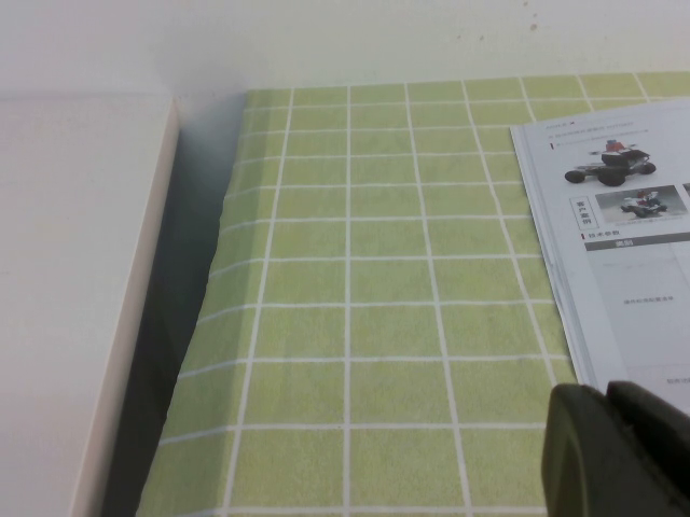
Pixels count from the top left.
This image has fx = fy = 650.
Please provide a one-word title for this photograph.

Workspace

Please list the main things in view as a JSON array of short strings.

["checked cloth", "printed sheets", "white panel", "dark gripper"]

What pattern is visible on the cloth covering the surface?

White grid lines on green

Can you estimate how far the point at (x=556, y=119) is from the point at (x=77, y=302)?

approx 15.0 inches

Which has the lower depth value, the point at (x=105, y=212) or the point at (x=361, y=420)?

The point at (x=361, y=420) is nearer.

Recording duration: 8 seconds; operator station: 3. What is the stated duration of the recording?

The stated duration of the recording is 8 seconds.

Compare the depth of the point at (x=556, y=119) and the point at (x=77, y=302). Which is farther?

the point at (x=556, y=119)

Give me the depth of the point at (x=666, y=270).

15.2 inches, roughly.

